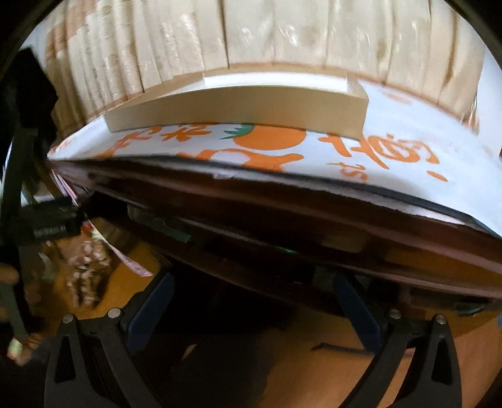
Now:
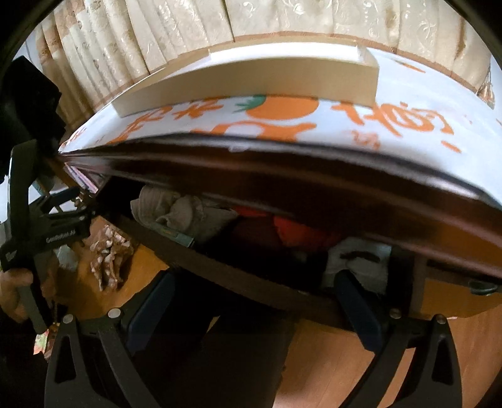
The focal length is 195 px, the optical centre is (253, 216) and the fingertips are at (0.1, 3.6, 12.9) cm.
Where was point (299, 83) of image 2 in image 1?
[288, 113]
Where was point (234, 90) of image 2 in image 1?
[224, 116]
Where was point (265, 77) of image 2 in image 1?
[256, 106]
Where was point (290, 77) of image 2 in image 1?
[281, 107]
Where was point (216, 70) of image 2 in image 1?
[208, 94]
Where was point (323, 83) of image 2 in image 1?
[313, 114]
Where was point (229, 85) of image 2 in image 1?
[220, 111]
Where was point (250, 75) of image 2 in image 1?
[241, 102]
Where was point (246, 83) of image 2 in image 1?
[236, 110]
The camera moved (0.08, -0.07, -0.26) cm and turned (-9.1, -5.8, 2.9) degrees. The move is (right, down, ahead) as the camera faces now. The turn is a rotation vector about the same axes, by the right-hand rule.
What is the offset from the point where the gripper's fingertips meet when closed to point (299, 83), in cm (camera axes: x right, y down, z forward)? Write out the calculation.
Same point in image 1: (288, 113)
Lens distortion: too large to triangulate
Depth ≈ 12.3 cm
Right of the camera ≈ 3.6 cm
Down from the camera ≈ -10.5 cm
From the fingertips = (right, down, depth) - fingertips = (3.6, -10.5, 12.3) - (0.1, 3.6, 12.9) = (3.5, -14.1, -0.6) cm
Between the fingers? no
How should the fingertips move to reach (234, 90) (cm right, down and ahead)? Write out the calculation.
Same point in image 1: (224, 116)
Lens distortion: too large to triangulate
Depth ≈ 15.0 cm
Right of the camera ≈ -1.8 cm
Down from the camera ≈ -11.6 cm
From the fingertips = (right, down, depth) - fingertips = (-1.8, -11.6, 15.0) - (0.1, 3.6, 12.9) = (-1.9, -15.2, 2.1) cm
Between the fingers? no
